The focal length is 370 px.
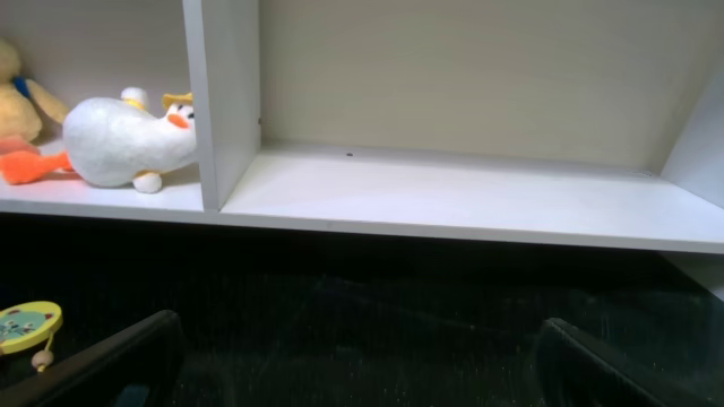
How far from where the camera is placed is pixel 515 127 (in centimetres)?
47.5

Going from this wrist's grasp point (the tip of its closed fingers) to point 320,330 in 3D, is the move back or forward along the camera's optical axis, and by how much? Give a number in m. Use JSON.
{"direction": "forward", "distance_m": 0.216}

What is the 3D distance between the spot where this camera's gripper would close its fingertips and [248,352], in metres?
0.23

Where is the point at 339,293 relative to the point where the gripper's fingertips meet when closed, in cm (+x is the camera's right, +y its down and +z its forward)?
(-2.0, 5.2, 25.7)

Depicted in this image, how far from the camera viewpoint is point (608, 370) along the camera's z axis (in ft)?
0.23

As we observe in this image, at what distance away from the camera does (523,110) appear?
465 millimetres

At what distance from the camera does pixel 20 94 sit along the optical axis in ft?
1.24

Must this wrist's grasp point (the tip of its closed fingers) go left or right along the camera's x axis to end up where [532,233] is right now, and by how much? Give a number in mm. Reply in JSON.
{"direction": "right", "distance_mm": 150}

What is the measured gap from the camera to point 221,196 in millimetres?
306

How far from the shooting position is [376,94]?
45.4 cm

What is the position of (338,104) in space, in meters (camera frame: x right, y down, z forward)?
(-0.026, -0.127, 0.460)

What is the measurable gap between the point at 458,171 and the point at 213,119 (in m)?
0.28

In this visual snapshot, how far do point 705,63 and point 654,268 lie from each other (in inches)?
9.92

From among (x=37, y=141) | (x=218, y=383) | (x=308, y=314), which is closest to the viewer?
(x=218, y=383)

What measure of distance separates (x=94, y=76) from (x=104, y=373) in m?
0.48

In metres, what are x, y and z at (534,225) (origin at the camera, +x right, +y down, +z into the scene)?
(0.155, 0.016, 0.329)

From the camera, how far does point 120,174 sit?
31.7 cm

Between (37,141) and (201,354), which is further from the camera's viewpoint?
(37,141)

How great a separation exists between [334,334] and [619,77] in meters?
0.45

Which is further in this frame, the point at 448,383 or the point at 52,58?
the point at 52,58

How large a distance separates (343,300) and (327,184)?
0.373ft

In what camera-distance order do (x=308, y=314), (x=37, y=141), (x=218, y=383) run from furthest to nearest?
(x=37, y=141) > (x=308, y=314) > (x=218, y=383)

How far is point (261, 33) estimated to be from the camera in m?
0.42

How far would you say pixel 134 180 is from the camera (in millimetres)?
323

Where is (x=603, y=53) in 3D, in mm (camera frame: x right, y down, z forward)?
(287, -181, 433)

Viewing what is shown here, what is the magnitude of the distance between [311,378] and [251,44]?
32.2 centimetres

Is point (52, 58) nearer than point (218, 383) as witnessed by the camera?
No
